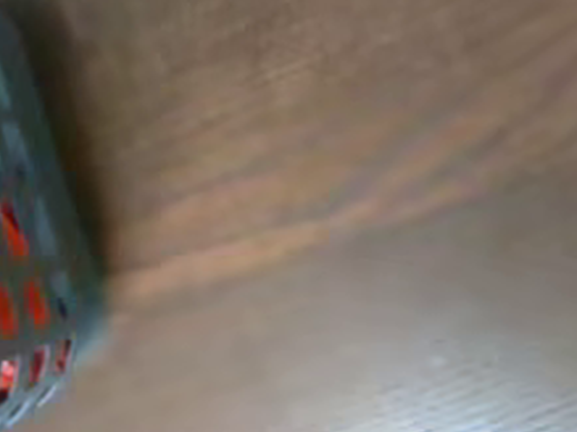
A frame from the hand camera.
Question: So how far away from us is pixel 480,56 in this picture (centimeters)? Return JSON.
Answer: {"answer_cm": 39.6}

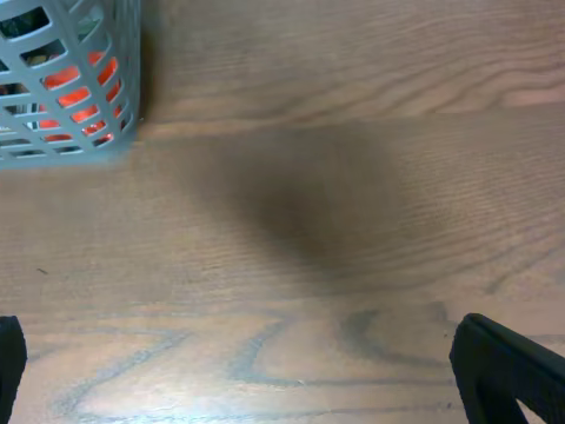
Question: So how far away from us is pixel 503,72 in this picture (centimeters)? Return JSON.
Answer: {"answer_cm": 42.6}

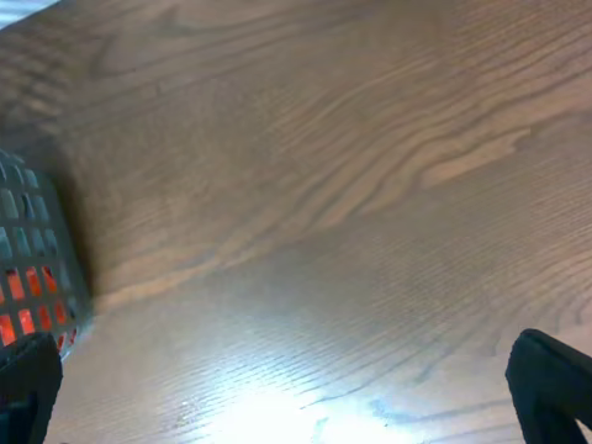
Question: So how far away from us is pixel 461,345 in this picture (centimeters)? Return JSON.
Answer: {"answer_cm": 40.0}

